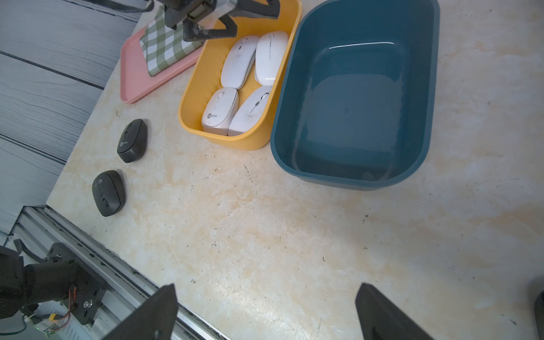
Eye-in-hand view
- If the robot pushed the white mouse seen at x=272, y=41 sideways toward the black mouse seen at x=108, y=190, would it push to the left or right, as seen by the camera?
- left
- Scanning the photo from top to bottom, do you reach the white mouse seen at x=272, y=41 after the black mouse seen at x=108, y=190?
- no
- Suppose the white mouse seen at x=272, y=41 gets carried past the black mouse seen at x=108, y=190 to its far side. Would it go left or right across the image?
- left
